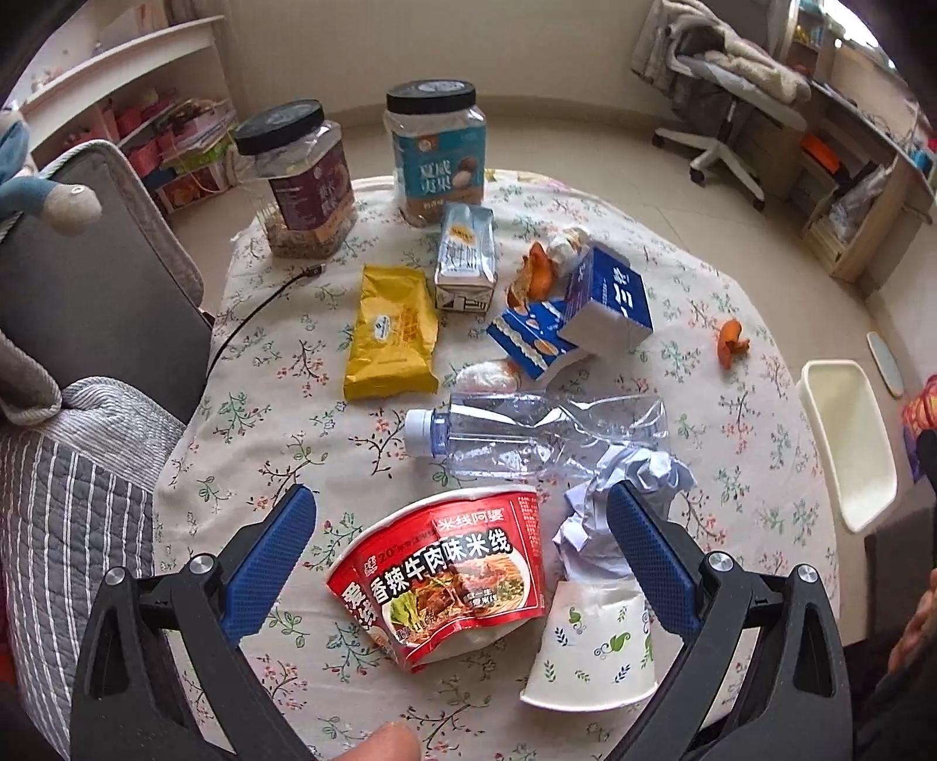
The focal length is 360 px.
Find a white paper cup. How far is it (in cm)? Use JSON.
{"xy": [591, 650], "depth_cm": 14.7}
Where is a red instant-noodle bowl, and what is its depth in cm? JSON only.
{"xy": [451, 576], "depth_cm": 17.0}
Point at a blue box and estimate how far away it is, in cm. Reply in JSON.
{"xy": [591, 307], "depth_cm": 23.7}
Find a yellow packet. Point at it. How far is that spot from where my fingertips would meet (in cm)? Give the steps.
Where the fingertips would meet: at (460, 482), depth: about 13.1 cm
Yellow packet: at (392, 331), depth: about 29.8 cm
Ahead = object depth - fingertip depth = 29.8 - 13.1 = 16.7 cm
Right of the fingertips: about -5.8 cm
Down from the fingertips: about -8.3 cm
Distance = sqrt(ahead^2 + right^2 + down^2) = sqrt(16.7^2 + (-5.8)^2 + (-8.3)^2) = 19.5 cm
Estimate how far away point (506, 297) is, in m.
0.329
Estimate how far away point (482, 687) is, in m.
0.176
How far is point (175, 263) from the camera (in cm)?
31.4
